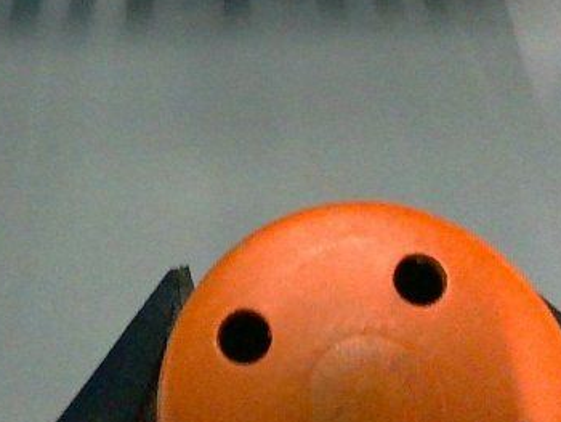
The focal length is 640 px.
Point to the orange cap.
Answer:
(371, 381)

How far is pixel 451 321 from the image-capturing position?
0.231ft

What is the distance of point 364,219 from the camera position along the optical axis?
0.075 metres

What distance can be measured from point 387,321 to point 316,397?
0.036 ft

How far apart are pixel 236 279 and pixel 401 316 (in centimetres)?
1.9

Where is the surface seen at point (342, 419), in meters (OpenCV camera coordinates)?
(0.006, 0.021, 0.067)

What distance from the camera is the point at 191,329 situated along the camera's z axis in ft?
0.237

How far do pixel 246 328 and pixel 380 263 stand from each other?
1.7 cm

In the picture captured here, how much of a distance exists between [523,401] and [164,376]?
3.8 cm

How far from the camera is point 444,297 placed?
7.1cm

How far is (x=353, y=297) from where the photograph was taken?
0.232ft

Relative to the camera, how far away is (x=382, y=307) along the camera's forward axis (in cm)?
7.0

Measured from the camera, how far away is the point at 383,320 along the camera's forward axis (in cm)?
7.0

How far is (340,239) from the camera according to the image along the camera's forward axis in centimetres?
7.3

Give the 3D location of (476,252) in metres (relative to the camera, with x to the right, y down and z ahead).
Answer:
(0.022, 0.005, 0.074)
